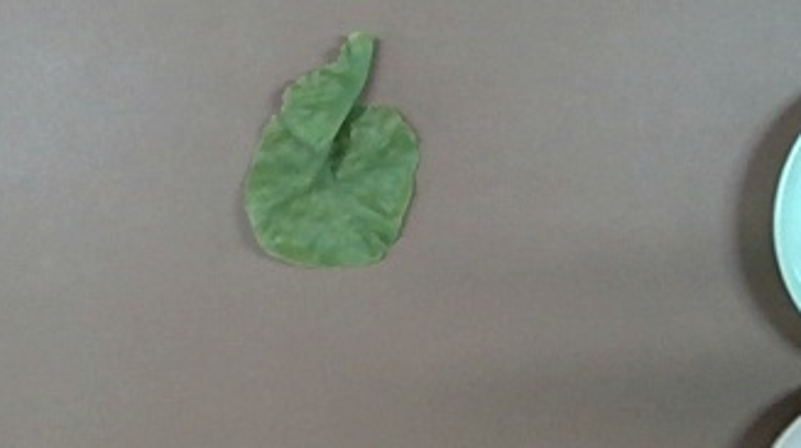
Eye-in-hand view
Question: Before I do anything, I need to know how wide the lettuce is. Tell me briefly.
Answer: From the image, the width of the lettuce is estimated at 98 mm.

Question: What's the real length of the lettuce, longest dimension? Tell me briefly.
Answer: The span of the lettuce along its longest direction is 147 mm.

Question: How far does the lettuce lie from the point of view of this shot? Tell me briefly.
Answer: Looking through the camera, the lettuce is about 597 mm away.

